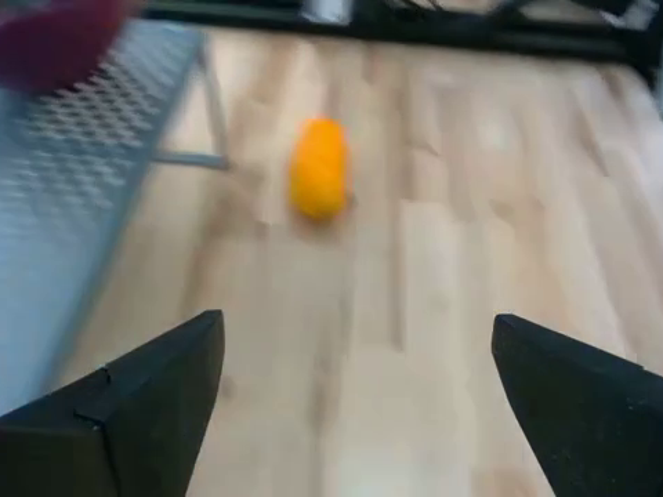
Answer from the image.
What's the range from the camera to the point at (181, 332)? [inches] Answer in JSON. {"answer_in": 3.6}
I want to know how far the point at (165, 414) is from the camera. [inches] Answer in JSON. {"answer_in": 2.9}
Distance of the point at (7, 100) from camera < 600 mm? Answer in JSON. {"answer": true}
